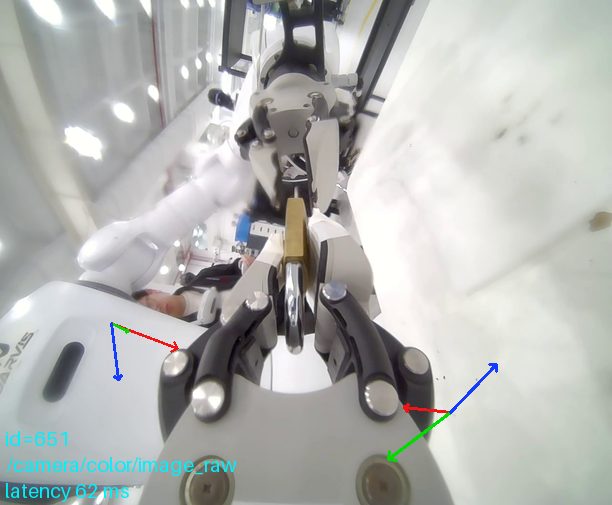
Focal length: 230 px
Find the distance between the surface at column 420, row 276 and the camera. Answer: 0.28 metres
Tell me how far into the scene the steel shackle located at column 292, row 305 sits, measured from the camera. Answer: 0.09 metres
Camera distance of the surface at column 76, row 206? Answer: 3.42 metres
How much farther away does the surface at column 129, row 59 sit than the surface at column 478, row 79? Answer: 3.35 metres
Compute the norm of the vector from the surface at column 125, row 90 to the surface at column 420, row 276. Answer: 5.42 metres
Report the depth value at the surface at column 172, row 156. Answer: 4.74 metres
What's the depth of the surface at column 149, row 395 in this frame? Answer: 0.28 metres
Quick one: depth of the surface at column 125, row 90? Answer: 3.73 metres
